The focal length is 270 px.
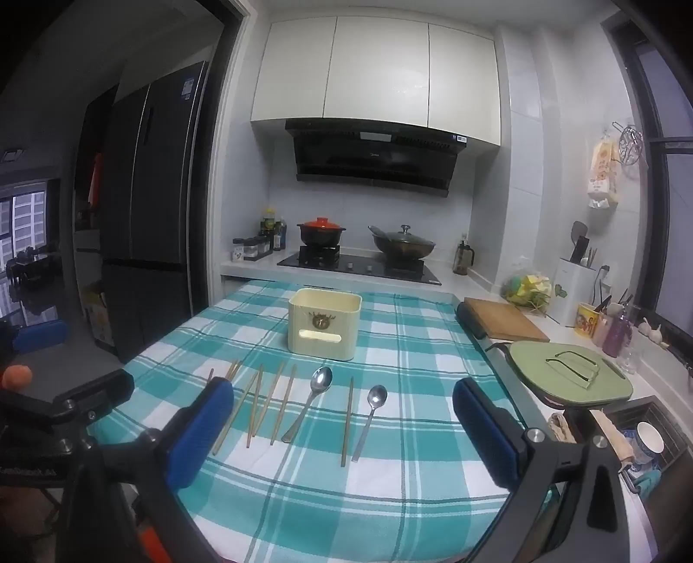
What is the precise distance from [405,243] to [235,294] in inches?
29.90

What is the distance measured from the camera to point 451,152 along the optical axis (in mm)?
1152

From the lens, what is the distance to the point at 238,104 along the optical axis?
3.042 ft

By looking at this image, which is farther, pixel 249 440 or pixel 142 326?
pixel 142 326

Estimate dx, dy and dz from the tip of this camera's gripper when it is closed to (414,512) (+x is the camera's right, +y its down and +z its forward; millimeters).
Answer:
(93, 237, 122)

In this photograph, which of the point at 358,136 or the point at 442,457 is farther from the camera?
the point at 358,136

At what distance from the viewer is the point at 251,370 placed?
53.1cm

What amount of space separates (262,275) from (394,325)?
0.614 metres

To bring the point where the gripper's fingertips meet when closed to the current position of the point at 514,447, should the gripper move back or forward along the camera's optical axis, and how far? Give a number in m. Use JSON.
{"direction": "back", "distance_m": 0.067}

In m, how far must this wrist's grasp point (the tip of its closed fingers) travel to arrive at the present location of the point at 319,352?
0.488

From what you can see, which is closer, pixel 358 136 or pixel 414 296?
pixel 414 296

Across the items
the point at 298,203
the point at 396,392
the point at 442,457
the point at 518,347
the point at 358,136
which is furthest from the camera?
the point at 298,203

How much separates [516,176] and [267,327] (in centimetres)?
118.8

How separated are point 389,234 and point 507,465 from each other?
123.5 cm

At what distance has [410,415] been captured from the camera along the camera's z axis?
444mm

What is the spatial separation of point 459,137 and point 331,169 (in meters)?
0.718

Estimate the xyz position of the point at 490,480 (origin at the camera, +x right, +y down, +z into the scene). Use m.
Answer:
(0.225, 0.273, 0.285)

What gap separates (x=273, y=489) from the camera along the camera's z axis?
275 mm

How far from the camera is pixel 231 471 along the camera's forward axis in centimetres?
28.7

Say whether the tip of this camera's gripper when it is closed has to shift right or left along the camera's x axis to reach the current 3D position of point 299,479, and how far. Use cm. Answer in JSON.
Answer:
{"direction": "left", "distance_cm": 5.9}

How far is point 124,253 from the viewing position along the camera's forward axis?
1134 mm

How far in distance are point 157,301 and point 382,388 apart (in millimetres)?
1264

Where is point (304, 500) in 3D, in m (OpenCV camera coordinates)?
(-0.047, 0.255, 0.265)

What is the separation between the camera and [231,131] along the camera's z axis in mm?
950

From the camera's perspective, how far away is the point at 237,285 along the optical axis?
3.805ft

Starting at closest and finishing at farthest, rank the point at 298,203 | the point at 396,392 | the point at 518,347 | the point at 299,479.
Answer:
the point at 299,479
the point at 396,392
the point at 518,347
the point at 298,203

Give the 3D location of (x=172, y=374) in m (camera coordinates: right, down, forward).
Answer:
(-0.355, 0.158, 0.462)
